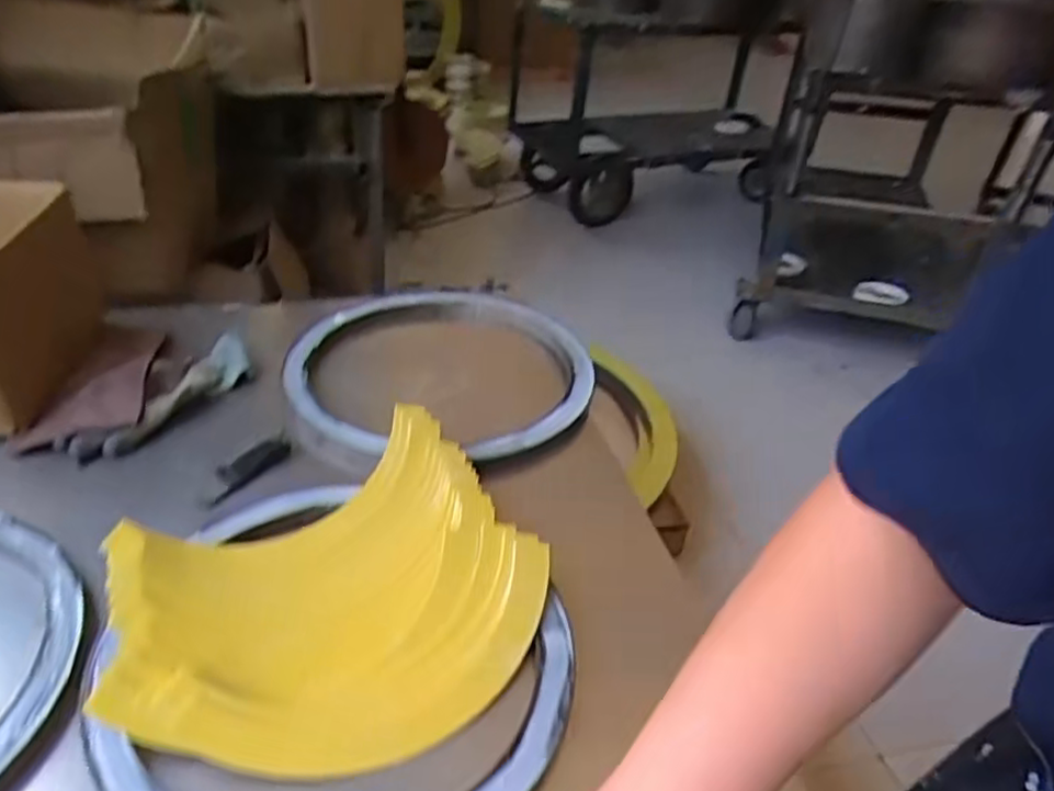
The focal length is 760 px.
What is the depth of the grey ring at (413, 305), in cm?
85.4
